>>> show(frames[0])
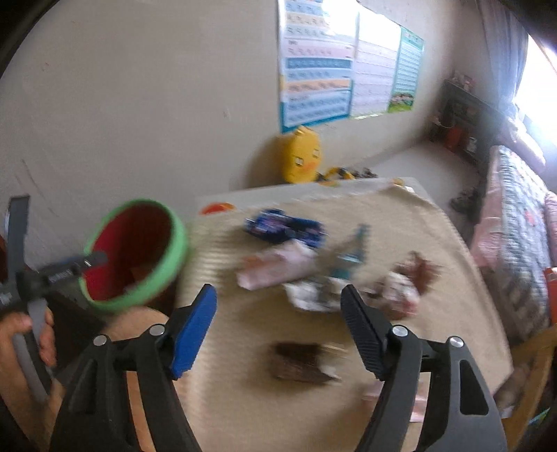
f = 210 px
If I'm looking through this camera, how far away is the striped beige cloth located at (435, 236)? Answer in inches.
13.6
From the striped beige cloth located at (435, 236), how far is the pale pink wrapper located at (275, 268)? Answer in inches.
12.9
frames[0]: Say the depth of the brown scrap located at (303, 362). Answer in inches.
8.6
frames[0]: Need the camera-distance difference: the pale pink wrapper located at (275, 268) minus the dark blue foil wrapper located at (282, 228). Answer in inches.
-2.0
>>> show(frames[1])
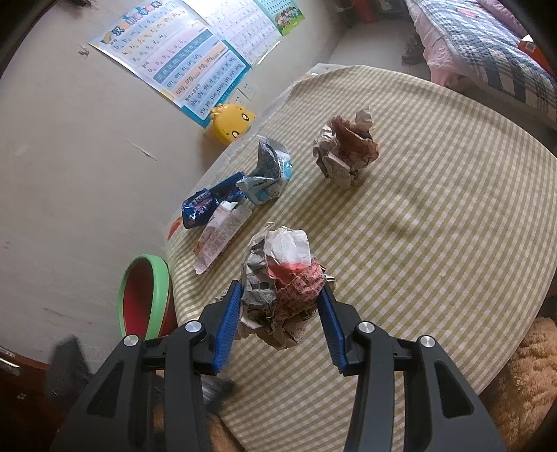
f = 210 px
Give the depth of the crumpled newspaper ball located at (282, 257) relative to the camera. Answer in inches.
4.6
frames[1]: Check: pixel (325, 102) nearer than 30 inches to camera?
yep
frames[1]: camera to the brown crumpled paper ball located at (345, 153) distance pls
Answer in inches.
8.2
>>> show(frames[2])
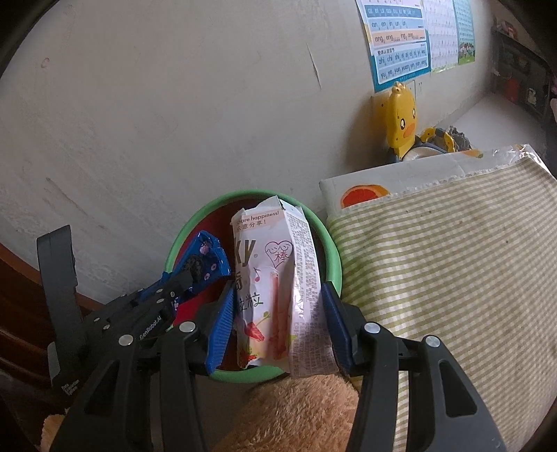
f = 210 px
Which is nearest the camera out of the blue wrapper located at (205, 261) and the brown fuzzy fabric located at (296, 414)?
brown fuzzy fabric
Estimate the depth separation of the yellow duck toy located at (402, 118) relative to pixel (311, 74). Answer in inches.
4.4
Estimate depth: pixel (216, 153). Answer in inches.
16.3
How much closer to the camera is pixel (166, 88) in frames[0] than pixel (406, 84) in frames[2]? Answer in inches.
4.6
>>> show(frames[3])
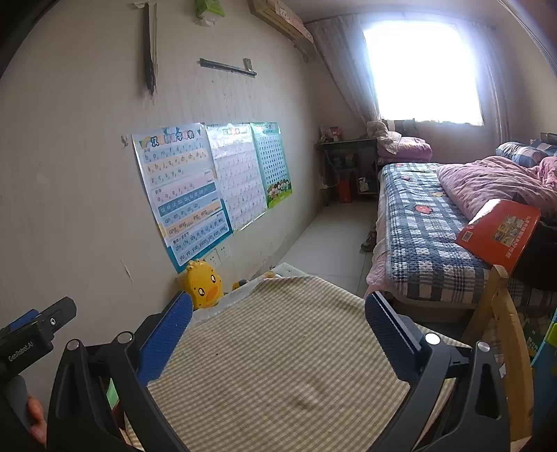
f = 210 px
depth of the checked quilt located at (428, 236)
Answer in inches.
19.7
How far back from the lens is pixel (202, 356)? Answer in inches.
14.1
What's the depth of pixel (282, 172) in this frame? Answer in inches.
62.1
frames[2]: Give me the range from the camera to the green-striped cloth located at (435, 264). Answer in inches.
7.5
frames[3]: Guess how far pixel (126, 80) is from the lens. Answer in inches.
19.4
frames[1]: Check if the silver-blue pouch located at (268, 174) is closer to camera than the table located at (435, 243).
nope
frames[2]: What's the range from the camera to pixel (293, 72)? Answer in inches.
14.1
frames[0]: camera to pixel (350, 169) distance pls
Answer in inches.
45.1
